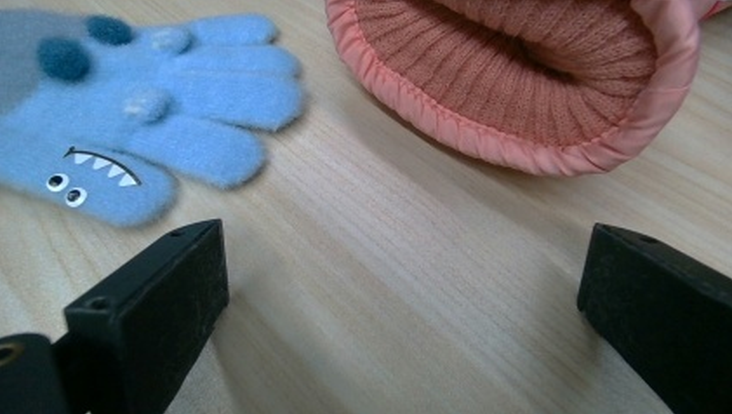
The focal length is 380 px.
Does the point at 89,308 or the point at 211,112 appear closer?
the point at 89,308

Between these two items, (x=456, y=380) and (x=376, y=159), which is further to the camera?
(x=376, y=159)

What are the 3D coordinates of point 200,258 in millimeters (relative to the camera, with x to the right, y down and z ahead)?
(-32, 10, 72)

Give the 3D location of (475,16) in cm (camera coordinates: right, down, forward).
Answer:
(2.7, -4.7, 9.4)

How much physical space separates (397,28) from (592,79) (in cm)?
5.2

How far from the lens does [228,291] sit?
0.326ft

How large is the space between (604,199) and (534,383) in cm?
5.8

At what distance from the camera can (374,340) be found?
9.4 centimetres

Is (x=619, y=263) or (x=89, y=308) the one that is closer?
(x=89, y=308)

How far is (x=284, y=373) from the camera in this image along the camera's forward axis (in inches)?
3.58

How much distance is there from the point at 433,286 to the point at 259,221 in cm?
5.2

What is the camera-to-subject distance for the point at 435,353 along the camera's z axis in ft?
0.304

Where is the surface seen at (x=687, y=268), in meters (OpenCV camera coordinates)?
(0.055, 0.010, 0.064)

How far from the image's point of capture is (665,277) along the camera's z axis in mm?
64

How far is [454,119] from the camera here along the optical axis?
0.109 meters

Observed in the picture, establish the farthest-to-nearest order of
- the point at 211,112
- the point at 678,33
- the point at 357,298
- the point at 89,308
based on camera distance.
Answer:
the point at 211,112, the point at 357,298, the point at 678,33, the point at 89,308

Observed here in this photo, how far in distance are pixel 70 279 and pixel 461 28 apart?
0.412ft

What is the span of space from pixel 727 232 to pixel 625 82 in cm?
6.2

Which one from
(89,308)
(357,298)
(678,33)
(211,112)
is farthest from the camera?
(211,112)

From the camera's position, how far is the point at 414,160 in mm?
118

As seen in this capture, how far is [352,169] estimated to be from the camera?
11.7cm

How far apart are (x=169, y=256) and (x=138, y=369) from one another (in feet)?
0.061

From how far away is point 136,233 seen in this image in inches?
4.22
